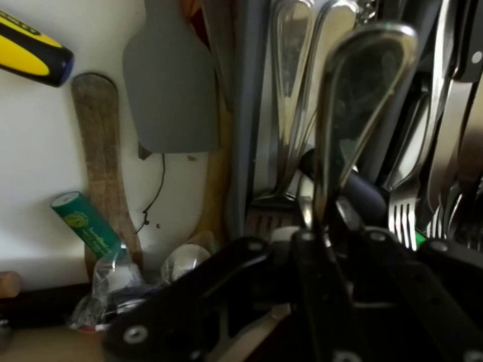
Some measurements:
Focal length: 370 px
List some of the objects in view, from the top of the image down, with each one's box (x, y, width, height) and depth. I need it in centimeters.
- gray spatula: [123, 0, 95, 153]; 22.3 cm
- wooden utensil handle: [71, 73, 71, 193]; 23.7 cm
- silver fork: [388, 97, 48, 154]; 28.5 cm
- green battery: [51, 192, 70, 67]; 27.4 cm
- silver fork: [426, 205, 19, 33]; 32.9 cm
- clear plastic bag: [68, 245, 89, 87]; 28.2 cm

